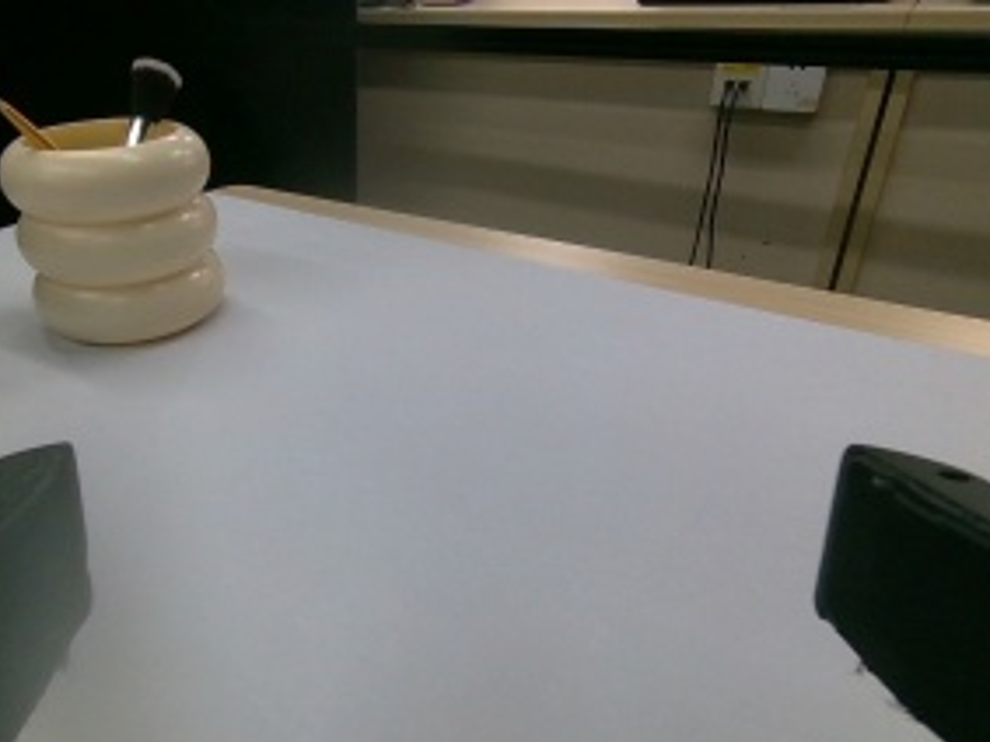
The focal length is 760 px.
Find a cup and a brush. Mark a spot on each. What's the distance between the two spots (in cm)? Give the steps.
Cup: pixel (113, 232), depth ~ 36.4 cm
Brush: pixel (155, 78), depth ~ 38.9 cm
Gap in the image plane ~ 8.6 cm
Depth gap = 38.9 - 36.4 = 2.5 cm
Total distance = sqrt(gap in the image plane**2 + depth gap**2) = sqrt(8.6**2 + 2.5**2) = 9.0 cm
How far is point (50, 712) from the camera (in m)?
0.205
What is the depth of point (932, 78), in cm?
118.7
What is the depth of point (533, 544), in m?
0.256
